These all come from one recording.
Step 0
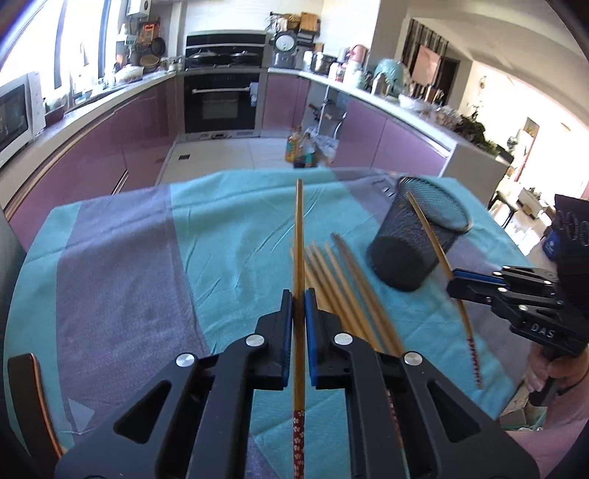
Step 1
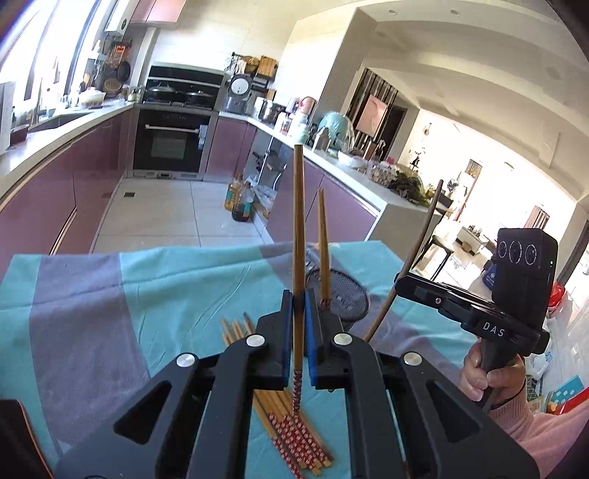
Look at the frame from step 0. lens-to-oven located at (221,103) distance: 1.85 m.
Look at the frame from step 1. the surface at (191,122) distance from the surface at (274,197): 1.21 m.
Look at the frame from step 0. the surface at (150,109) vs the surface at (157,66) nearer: The surface at (150,109).
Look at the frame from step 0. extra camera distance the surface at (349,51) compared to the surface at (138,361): 1.26 m.
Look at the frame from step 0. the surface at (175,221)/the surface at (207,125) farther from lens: The surface at (207,125).
